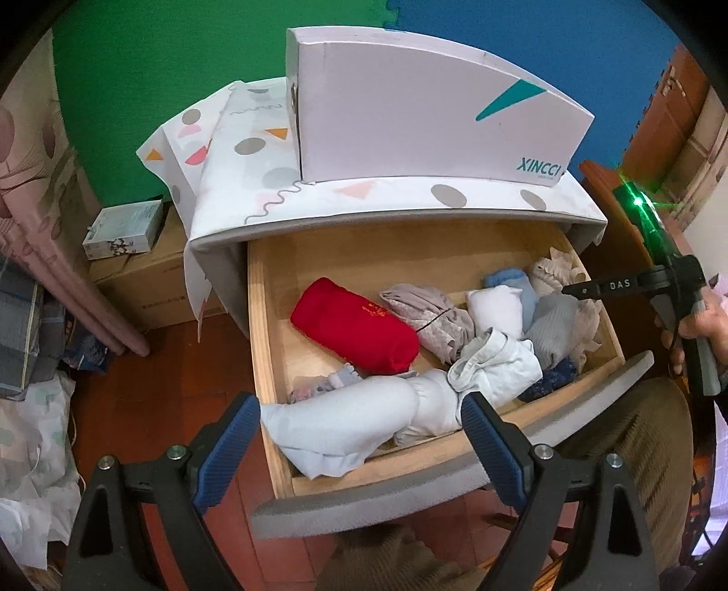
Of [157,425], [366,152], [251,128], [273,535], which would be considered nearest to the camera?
[273,535]

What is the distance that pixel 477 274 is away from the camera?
35.5 centimetres

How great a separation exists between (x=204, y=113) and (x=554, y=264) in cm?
55.5

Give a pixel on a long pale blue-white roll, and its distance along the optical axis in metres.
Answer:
[341,418], 0.174 metres

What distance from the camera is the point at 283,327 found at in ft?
0.97

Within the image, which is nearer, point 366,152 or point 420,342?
point 366,152

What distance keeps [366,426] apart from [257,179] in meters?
0.21

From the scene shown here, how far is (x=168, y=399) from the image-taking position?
0.52m

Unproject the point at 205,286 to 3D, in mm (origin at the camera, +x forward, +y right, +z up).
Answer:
(263, -162, 28)

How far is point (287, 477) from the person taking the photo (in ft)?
0.55

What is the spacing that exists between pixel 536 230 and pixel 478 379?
0.961 ft

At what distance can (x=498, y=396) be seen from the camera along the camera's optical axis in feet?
0.73

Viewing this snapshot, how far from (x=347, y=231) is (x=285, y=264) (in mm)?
95

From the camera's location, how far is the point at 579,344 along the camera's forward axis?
26.3 cm

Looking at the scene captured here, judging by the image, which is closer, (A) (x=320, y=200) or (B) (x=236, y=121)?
(A) (x=320, y=200)

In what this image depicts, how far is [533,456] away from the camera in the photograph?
0.209 ft

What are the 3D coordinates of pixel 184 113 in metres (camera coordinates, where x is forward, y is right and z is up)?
(0.294, -0.277, 0.316)

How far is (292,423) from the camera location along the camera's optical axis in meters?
0.17
